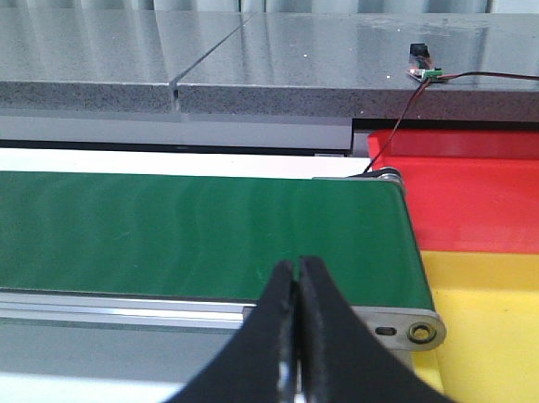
What's the forward offset of the red tray @ (501, 205) from the fingertips along the tool axis?
34.6cm.

In the gripper frame, where vertically is the yellow tray @ (519, 329) compared with the gripper's line of pointing?
Down 15.3cm.

Which side of the fingers is the yellow tray @ (519, 329) on, and how far over?
Right 15.8cm.

